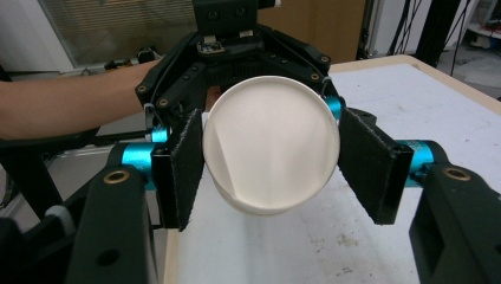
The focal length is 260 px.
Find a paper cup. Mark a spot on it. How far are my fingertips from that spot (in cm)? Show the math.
Where the fingertips would meet: pixel (270, 156), depth ≈ 11.2 cm
Paper cup: pixel (272, 133), depth ≈ 10.2 cm
Ahead = object depth - fingertip depth = 10.2 - 11.2 = -1.0 cm
Right of the fingertips ≈ 0.0 cm
Down from the fingertips ≈ -1.0 cm
Total distance = √(ahead² + right² + down²) = √((-1.0)² + 0.0² + (-1.0)²) = 1.4 cm
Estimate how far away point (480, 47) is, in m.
2.290
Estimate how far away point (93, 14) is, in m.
1.979
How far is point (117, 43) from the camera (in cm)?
215.4
